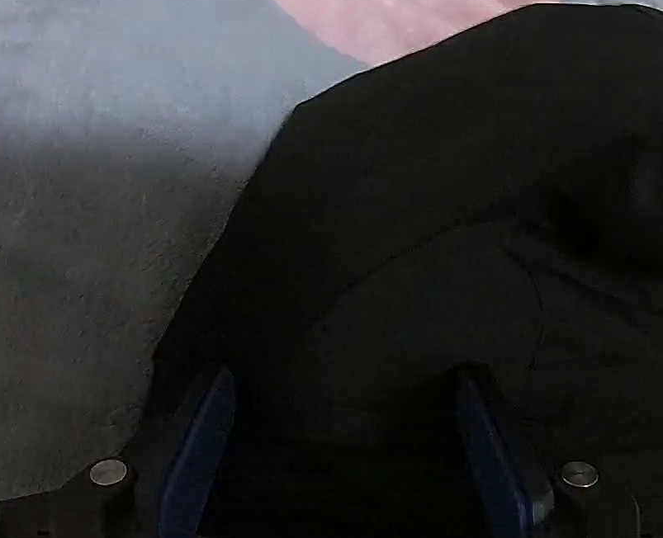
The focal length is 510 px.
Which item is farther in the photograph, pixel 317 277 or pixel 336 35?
pixel 336 35

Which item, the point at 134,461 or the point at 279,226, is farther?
the point at 279,226

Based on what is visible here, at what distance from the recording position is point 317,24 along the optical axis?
0.512 ft

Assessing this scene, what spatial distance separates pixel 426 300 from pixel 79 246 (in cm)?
8.1

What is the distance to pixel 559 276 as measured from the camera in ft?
0.436

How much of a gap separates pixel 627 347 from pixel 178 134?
0.135 m

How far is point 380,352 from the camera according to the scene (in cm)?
11.9

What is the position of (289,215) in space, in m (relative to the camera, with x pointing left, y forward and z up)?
(0.010, 0.121, 0.013)

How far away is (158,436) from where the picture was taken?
8.7 cm

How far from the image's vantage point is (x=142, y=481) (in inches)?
3.00

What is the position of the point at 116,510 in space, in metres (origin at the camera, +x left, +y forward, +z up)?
(0.034, 0.070, -0.039)

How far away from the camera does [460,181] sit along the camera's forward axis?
0.119m

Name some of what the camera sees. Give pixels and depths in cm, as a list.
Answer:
- black garment (509, 221): 13.0 cm
- grey blanket (48, 140): 10.1 cm

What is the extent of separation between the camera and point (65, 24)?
11.0cm

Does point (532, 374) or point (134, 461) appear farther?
point (532, 374)

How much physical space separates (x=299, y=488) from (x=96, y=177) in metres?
0.085

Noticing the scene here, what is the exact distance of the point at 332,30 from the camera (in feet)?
0.522

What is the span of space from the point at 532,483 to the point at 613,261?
8.7 cm
